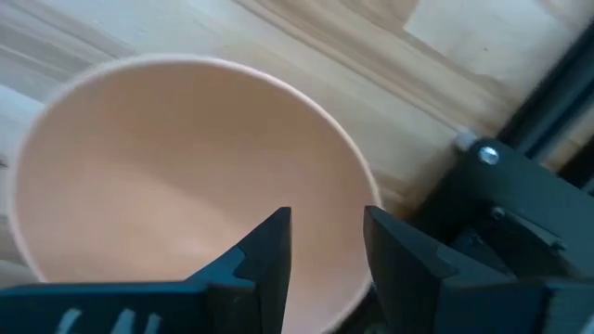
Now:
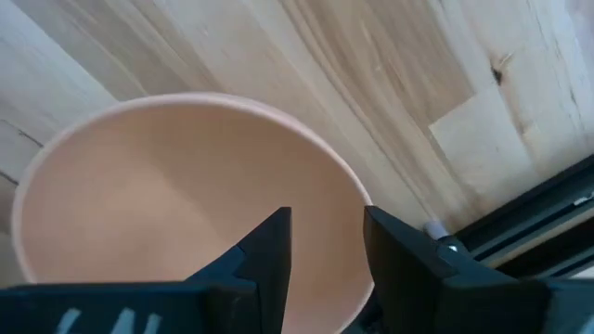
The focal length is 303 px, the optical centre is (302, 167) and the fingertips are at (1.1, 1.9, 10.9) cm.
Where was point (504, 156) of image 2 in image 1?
[510, 22]
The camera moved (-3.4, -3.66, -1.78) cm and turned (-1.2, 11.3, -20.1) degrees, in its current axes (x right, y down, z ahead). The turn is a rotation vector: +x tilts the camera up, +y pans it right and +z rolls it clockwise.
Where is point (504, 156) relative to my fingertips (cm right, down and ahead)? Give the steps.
Match in image 1: (510, 22)
Lens distortion: small
Corrected for the turn = (510, 22) rotated by (1.2, -11.3, 20.1) degrees = (466, 94)
Shift in y = 94 - 156 = -62 px
Pixels from centre = 94 - 167 = -73 px
Depth = (focal length * move down - pixels from centre * move ahead) / shift = (303 * (-3.66) - (-73) * (-1.78)) / (-62) = (-1108.98 - 129.94) / (-62) = -1238.92 / (-62) = 20.0 cm
Right of the camera = (x - centre x) * depth / focal length = (504 - 302) * 20.0 / 303 = 13.3 cm
Down from the camera = (y - centre y) * depth / focal length = (156 - 167) * 20.0 / 303 = -0.7 cm
Offset = (right, down, depth) - fingertips = (13.3, -0.7, 20.0) - (1.1, 1.9, 10.9) = (12.2, -2.6, 9.1) cm
Between the fingers? no
